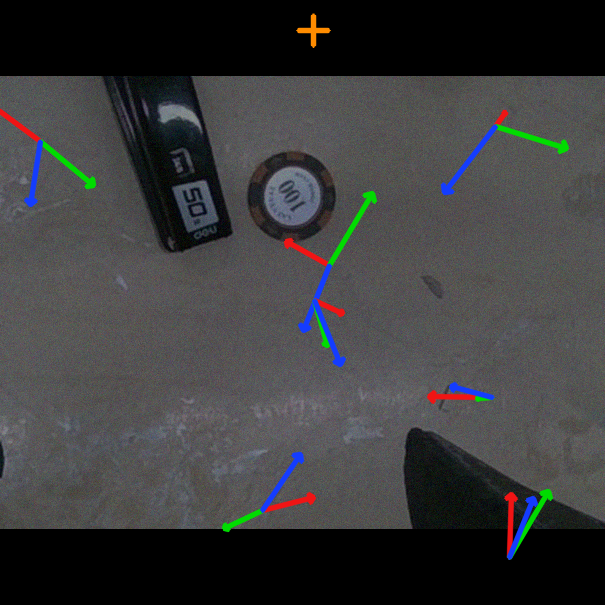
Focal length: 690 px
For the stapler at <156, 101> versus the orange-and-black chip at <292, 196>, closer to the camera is the stapler.
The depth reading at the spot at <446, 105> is 32.5 centimetres.
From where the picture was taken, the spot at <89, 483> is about 30.5 centimetres away.
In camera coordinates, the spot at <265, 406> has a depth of 32.3 centimetres.
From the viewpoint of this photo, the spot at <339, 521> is 34.2 centimetres away.
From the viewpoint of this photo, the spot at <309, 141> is 31.0 centimetres away.
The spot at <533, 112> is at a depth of 33.8 centimetres.
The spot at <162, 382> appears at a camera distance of 30.7 centimetres.
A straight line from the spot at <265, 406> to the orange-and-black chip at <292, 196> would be 9.8 centimetres long.
